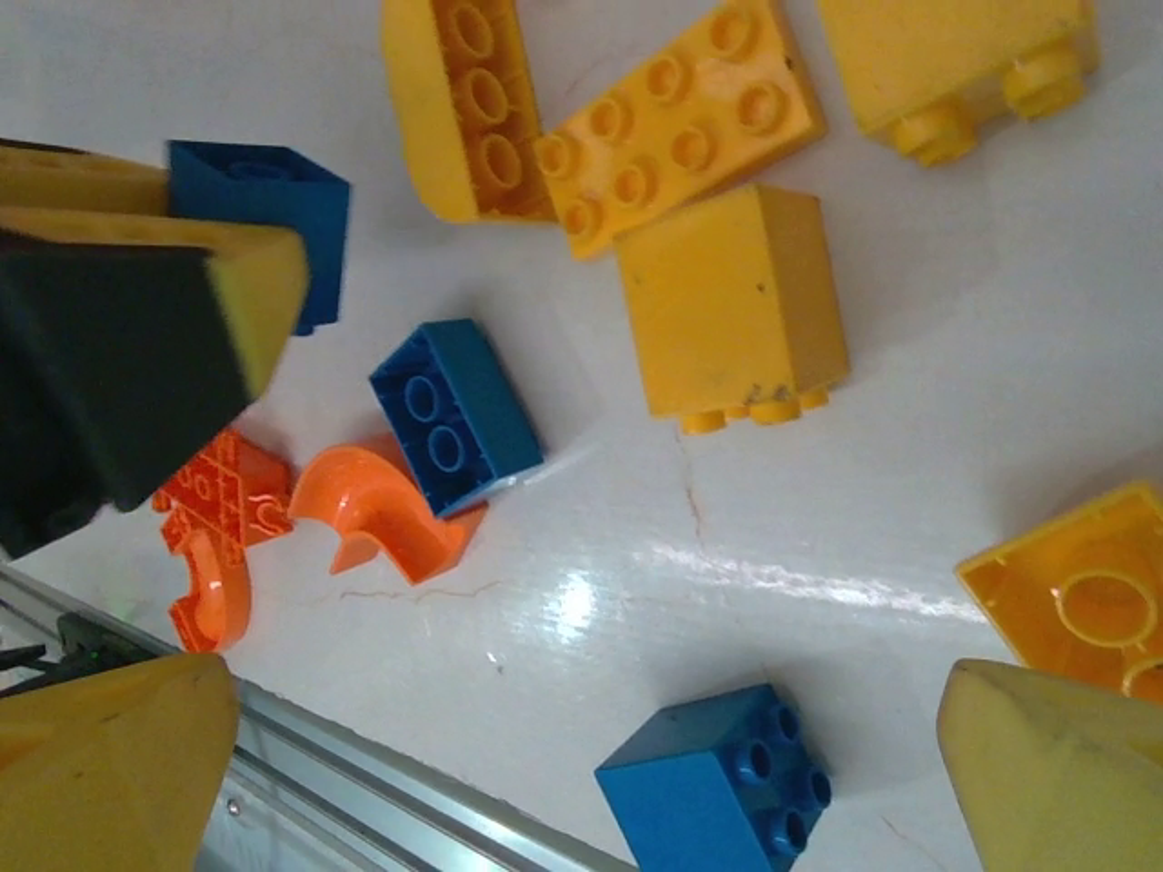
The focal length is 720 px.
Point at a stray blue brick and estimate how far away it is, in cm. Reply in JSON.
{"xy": [716, 789], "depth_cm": 15.4}
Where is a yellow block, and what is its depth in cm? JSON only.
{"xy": [729, 286], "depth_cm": 12.9}
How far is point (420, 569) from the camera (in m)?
0.23
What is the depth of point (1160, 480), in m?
0.12
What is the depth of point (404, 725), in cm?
28.0
